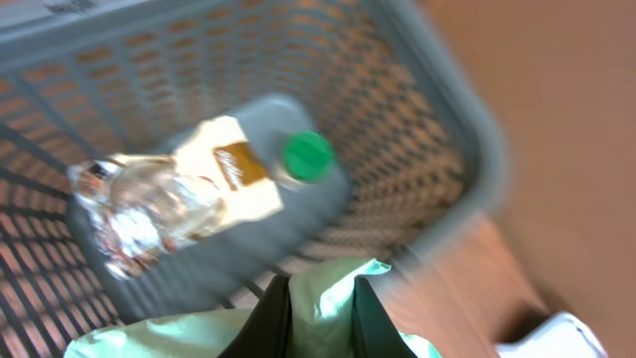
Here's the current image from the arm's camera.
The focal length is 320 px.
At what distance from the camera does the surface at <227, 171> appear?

~43.3 cm.

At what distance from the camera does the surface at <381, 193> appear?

~45.4 cm.

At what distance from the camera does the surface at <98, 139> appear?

~35.6 cm.

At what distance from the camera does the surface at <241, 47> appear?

~35.6 cm.

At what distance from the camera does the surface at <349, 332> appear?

~7.9 cm.

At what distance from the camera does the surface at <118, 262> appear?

~39.0 cm.

